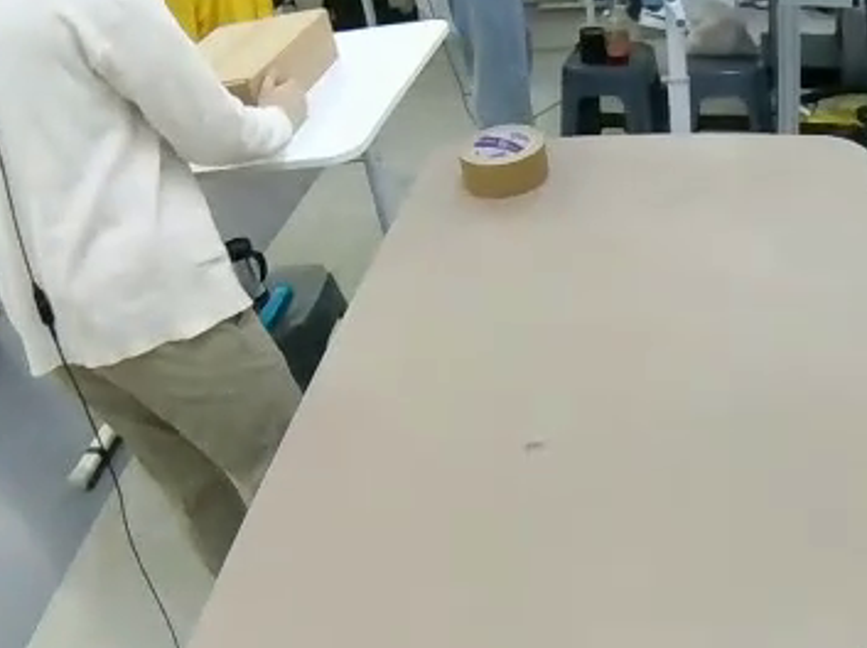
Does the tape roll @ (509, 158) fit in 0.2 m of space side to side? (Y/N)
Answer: Y
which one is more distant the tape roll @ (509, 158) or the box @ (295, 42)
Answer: the box
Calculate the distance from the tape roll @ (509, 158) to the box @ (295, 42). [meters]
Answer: 0.610 m
